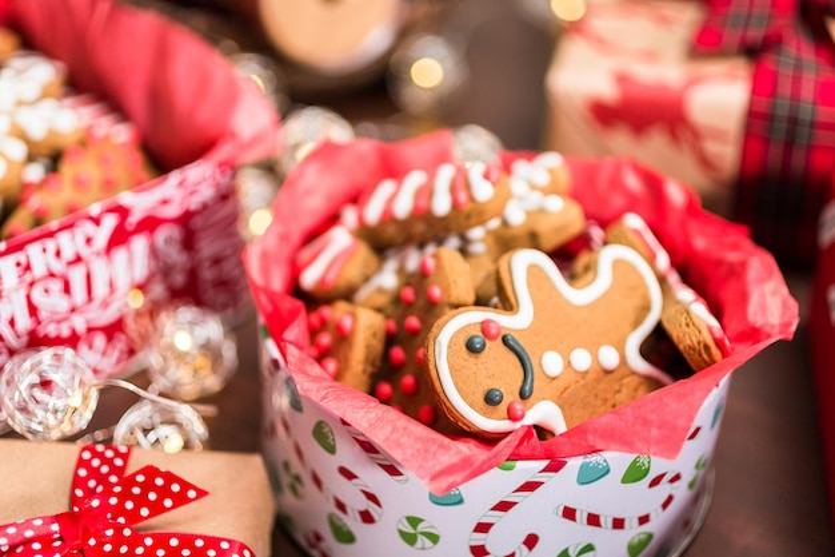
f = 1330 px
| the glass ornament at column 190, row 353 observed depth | 50.8 cm |
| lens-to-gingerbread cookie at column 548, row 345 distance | 43.4 cm |
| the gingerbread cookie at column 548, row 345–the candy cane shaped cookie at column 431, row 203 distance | 6.8 cm |
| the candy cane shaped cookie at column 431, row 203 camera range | 46.4 cm |
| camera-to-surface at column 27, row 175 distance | 51.1 cm |
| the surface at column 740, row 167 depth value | 57.4 cm |
